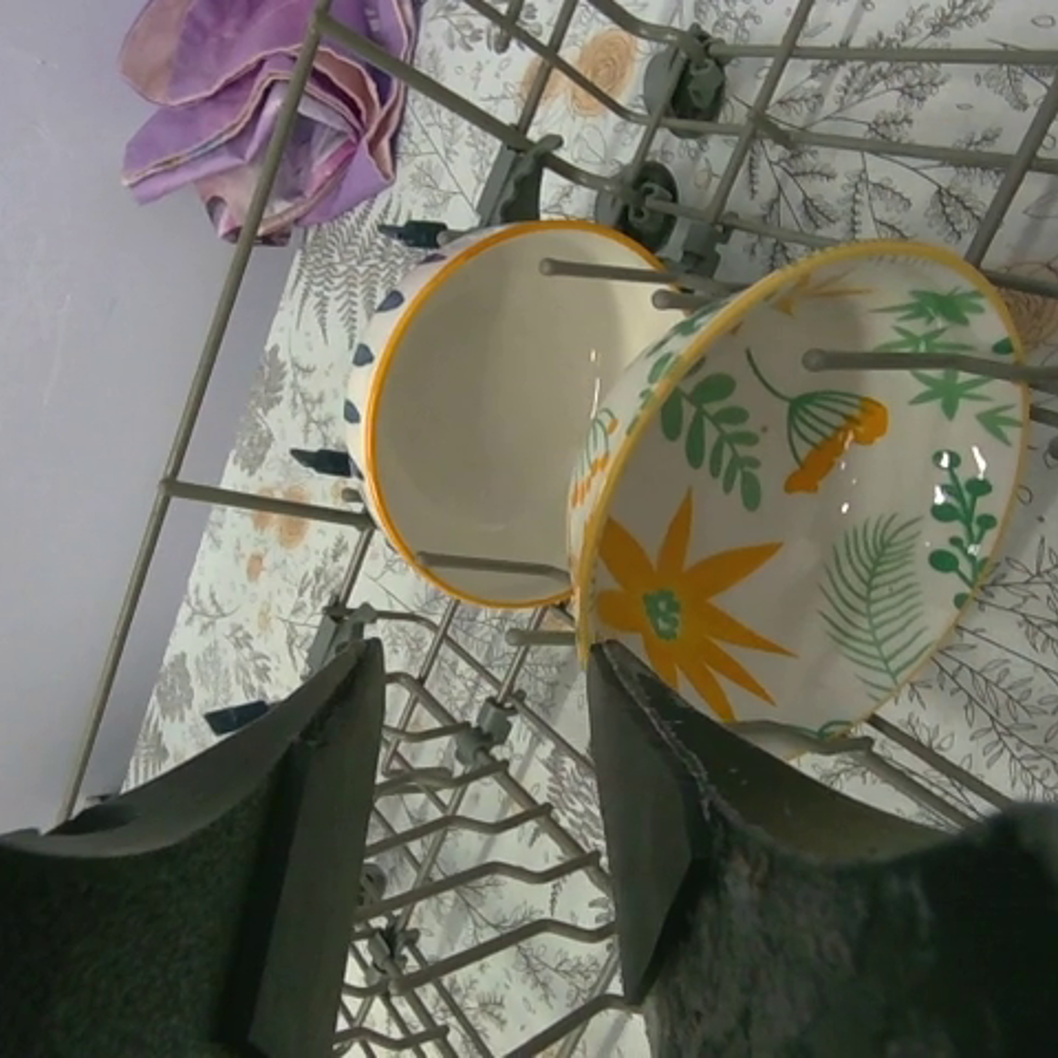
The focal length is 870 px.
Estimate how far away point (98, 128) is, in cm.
52.9
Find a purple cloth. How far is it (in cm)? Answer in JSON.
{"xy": [210, 60], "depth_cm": 50.3}
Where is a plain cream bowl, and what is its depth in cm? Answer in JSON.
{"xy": [486, 362], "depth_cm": 23.3}
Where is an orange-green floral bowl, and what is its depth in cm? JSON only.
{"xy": [783, 527], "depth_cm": 23.6}
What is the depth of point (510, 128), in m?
0.291
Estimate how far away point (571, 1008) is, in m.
0.333
